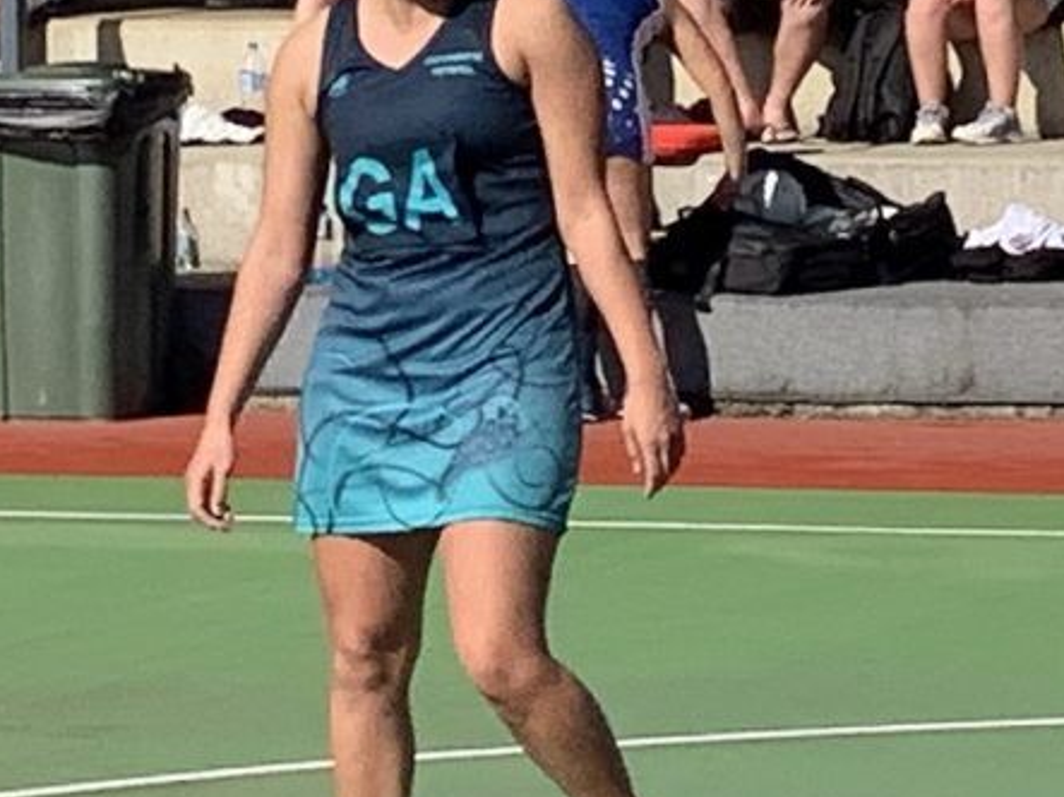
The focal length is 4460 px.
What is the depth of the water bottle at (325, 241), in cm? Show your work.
Edge pixels: (332, 209), (324, 288)
Real size ≈ 28.6 cm
Size in the image = sqrt((332 - 324)^2 + (288 - 209)^2) = 79 px
Depth = focal length * real size / size in the image = 4460 * 28.6 / 79 = 1614.6 cm
